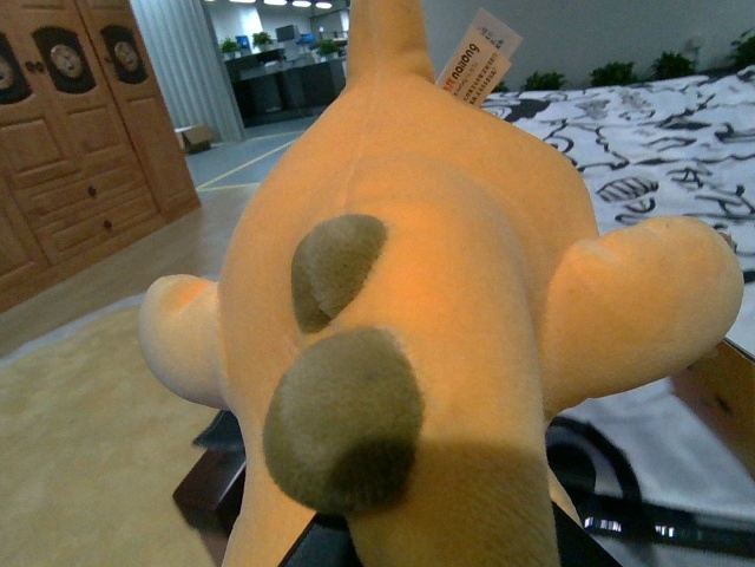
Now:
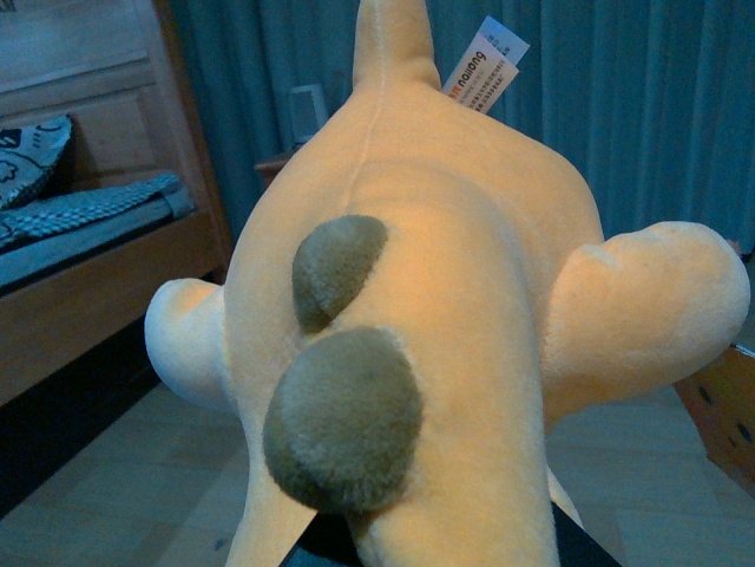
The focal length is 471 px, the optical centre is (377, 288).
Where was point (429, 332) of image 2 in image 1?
moved
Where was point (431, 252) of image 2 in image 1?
moved
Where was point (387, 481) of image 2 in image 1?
on the gripper
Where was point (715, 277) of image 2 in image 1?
moved
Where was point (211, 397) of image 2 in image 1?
on the gripper
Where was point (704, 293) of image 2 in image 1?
moved
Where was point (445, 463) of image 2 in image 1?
moved
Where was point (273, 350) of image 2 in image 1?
moved
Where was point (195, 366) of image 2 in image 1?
moved
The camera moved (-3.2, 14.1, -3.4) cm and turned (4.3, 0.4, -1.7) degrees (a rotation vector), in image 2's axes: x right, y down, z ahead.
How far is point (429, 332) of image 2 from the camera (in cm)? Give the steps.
Match in image 1: it moved, so can't triangulate
Depth ≈ 6.4 cm
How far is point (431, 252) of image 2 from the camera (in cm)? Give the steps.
Match in image 1: it moved, so can't triangulate
Depth ≈ 7.2 cm
